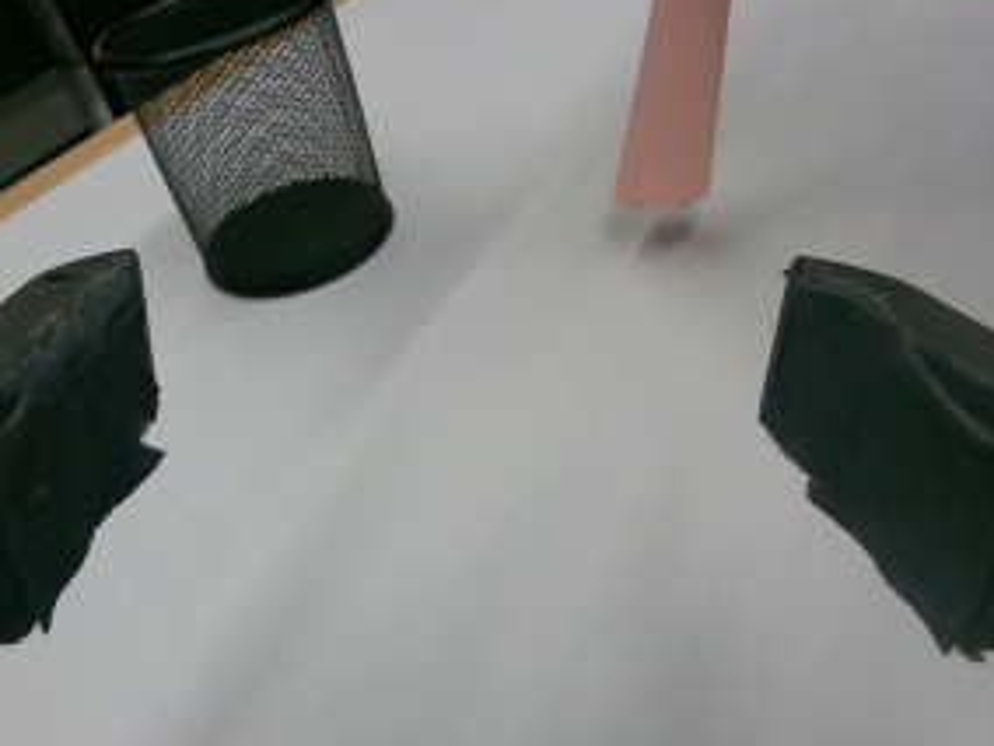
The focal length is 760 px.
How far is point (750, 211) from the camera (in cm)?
27.1
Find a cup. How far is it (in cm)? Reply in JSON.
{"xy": [229, 61], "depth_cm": 24.4}
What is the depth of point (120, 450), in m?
0.09
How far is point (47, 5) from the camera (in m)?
1.63
